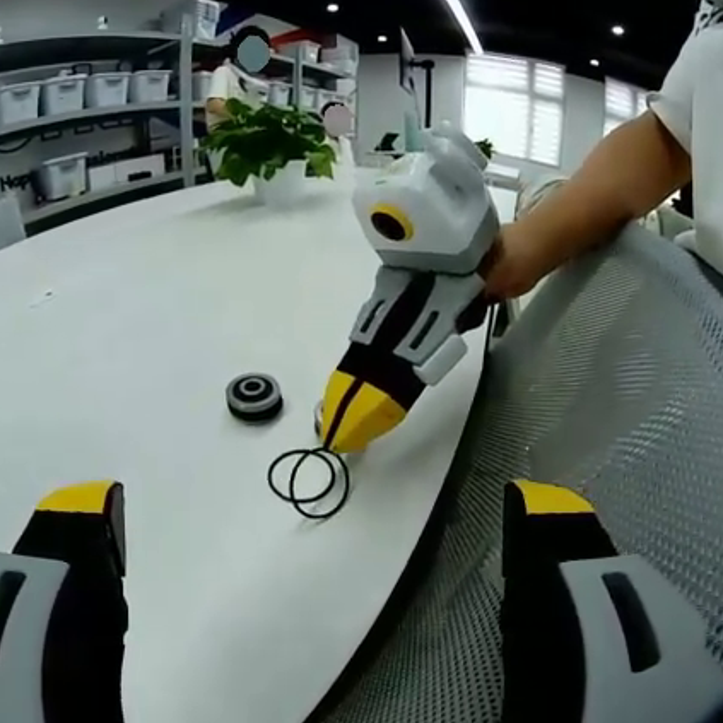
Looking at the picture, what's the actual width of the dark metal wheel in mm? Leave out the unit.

41

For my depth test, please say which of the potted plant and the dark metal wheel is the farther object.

potted plant

